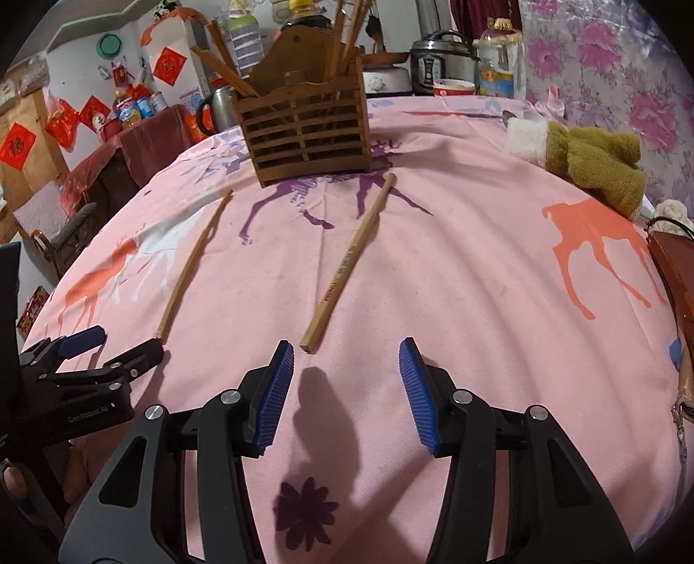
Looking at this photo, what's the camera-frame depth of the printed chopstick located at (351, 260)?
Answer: approximately 7.2in
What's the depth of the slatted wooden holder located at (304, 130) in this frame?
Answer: approximately 10.4in
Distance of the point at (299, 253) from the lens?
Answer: approximately 7.9in
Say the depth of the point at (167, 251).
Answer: approximately 9.7in
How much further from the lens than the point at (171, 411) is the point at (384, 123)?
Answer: approximately 11.6in
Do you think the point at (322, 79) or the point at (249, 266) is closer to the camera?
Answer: the point at (249, 266)
